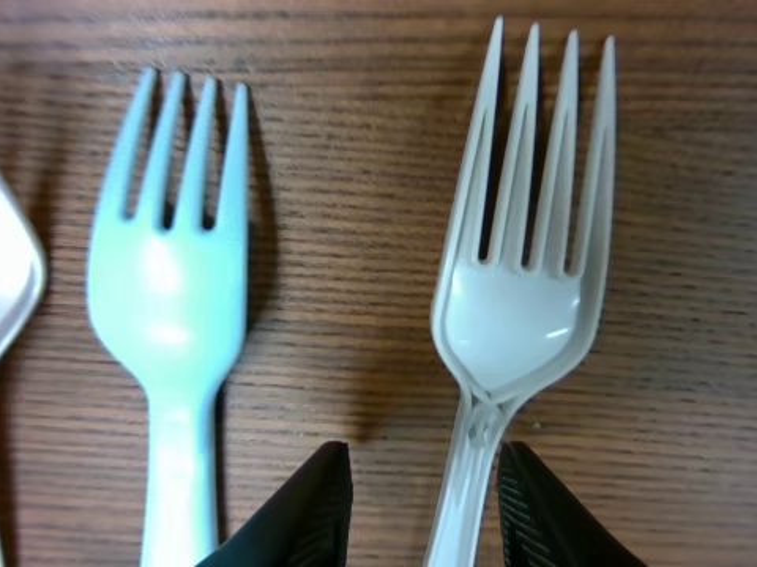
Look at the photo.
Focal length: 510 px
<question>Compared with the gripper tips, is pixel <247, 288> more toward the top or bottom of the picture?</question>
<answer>Pixel <247, 288> is nearer the top of the picture than the gripper tips.</answer>
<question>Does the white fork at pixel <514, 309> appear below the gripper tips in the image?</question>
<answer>No.</answer>
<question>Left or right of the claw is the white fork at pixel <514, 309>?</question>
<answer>Right, as far as I can tell.</answer>
